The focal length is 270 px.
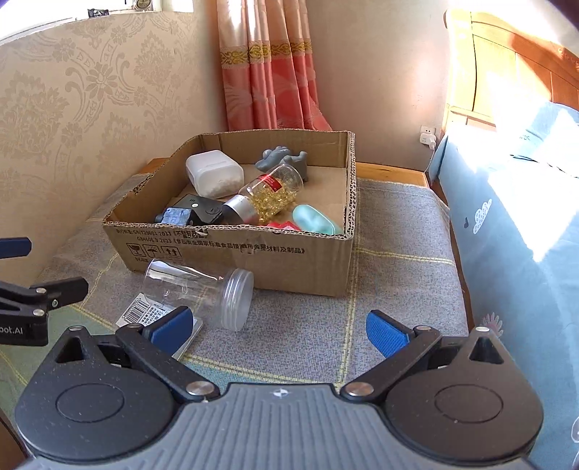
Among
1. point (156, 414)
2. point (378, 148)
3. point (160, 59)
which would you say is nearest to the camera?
point (156, 414)

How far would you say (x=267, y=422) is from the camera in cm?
4.6

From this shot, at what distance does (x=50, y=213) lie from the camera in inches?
12.33

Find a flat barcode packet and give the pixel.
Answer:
(152, 315)

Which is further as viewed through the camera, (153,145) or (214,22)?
(214,22)

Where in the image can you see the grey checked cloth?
(398, 253)

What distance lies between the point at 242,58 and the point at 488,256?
37.11 inches

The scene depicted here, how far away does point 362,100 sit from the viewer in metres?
1.176

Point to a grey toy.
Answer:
(282, 159)

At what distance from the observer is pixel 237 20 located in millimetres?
587

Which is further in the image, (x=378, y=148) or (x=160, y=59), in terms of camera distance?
(x=378, y=148)

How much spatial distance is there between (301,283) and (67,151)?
428mm

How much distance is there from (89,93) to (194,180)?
0.957 feet

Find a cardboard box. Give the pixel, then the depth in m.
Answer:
(232, 260), 0.233 m

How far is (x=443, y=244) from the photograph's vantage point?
0.941 feet

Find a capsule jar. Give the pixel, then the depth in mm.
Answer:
(268, 195), 284 mm

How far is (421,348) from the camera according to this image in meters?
0.071

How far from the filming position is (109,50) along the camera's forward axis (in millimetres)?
329

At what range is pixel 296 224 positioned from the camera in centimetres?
26.6

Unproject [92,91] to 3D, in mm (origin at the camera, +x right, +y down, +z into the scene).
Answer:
(-335, -281, 335)

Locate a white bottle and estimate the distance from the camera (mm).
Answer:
(214, 174), 329 mm

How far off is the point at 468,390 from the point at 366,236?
26.9cm

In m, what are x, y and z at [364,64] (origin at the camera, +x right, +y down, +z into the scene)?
(0.412, -0.895, 1.043)
